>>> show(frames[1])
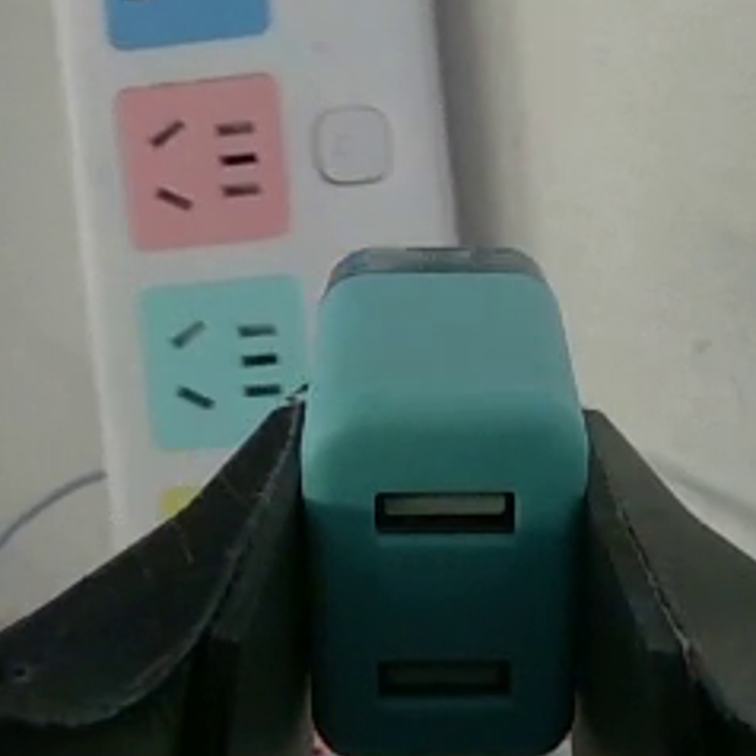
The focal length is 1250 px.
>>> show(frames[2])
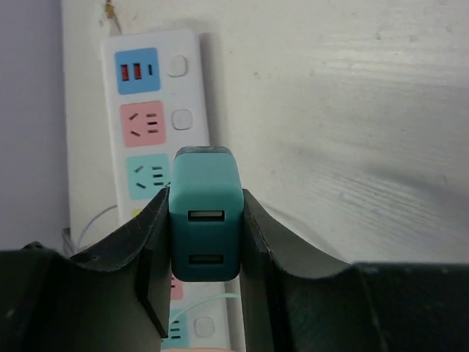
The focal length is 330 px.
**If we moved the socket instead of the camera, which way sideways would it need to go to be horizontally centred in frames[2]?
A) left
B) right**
B

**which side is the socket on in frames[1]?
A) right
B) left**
B

